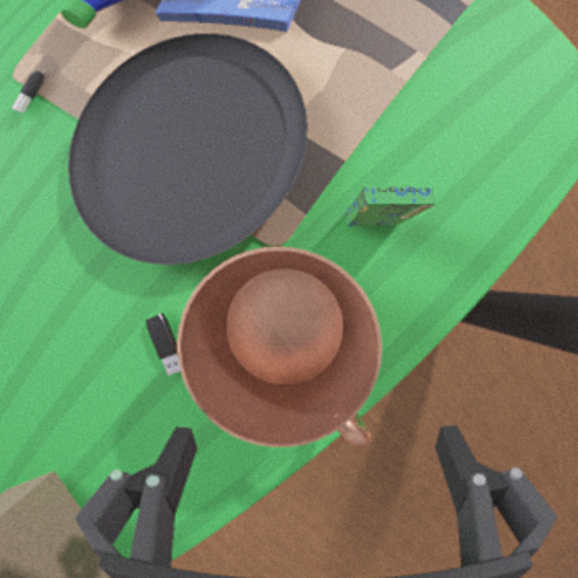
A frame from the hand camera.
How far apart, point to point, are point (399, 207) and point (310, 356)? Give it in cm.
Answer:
About 11.3 cm.
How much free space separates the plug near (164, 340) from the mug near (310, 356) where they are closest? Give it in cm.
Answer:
About 3.2 cm.
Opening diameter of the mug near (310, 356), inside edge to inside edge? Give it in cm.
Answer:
About 8.8 cm.
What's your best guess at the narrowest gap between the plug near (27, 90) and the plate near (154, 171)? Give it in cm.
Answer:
About 8.0 cm.
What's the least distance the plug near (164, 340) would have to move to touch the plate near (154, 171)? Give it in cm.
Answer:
About 3.4 cm.
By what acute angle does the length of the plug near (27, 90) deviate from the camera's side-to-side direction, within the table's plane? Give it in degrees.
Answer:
About 62°.
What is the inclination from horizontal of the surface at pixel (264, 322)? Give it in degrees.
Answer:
About 0°.
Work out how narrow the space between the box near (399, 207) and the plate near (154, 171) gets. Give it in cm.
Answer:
About 3.6 cm.
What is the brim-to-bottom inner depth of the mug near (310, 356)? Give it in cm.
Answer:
About 7.8 cm.
